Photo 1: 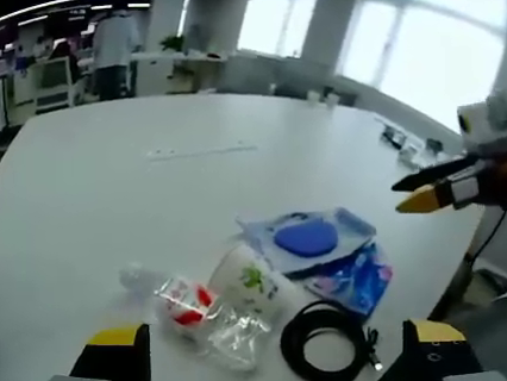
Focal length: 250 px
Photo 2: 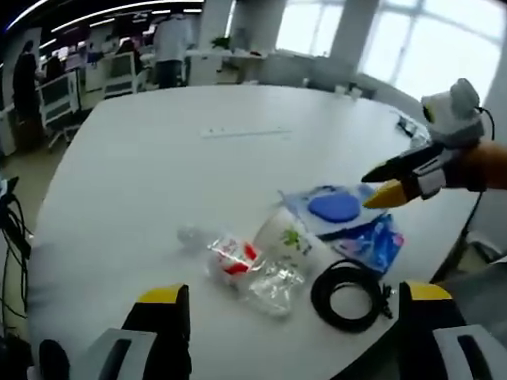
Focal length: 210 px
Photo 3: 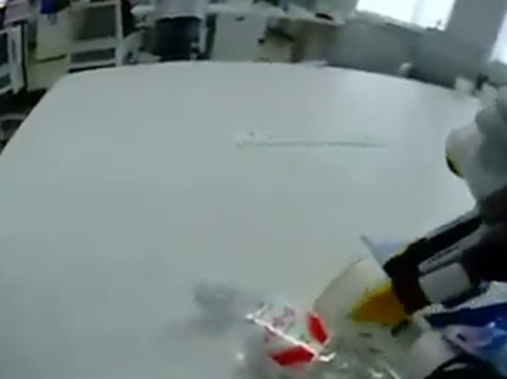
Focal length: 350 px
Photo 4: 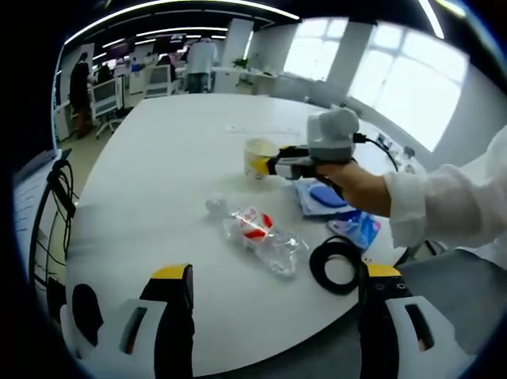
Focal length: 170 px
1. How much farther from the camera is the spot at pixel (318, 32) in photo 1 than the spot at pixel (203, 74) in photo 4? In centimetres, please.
80.3
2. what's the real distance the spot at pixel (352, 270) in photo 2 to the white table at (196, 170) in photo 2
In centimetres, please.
35.4
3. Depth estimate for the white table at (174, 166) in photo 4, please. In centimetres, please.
34.9
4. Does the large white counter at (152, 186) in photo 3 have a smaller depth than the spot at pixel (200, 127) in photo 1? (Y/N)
Y
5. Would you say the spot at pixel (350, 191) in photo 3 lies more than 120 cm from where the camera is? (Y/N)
N
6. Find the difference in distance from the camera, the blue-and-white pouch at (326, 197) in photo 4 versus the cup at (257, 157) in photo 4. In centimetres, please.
6.5
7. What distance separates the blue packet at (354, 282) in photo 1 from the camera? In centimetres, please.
30.5
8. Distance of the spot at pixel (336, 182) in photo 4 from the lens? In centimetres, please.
23.4
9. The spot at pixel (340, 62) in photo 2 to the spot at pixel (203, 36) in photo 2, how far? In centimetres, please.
401.4
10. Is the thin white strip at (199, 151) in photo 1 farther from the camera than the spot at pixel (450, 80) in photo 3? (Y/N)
N
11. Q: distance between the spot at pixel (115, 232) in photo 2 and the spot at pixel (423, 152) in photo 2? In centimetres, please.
48.3
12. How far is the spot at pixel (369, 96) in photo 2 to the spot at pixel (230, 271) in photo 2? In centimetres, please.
287.8
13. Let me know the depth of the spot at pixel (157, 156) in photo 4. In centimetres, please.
35.9
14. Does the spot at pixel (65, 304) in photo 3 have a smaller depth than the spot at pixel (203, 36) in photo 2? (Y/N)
Y
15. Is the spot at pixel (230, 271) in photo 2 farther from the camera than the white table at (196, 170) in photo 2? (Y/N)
N
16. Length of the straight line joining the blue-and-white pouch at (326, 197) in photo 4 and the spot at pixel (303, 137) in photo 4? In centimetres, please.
34.9
